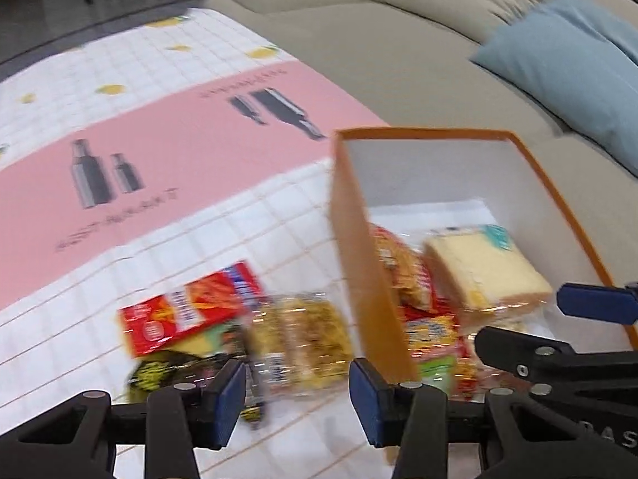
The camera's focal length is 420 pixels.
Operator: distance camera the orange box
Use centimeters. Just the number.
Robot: 44.0
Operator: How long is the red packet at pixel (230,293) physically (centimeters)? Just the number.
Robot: 14.1
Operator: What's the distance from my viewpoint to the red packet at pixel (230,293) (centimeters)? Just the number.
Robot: 39.9
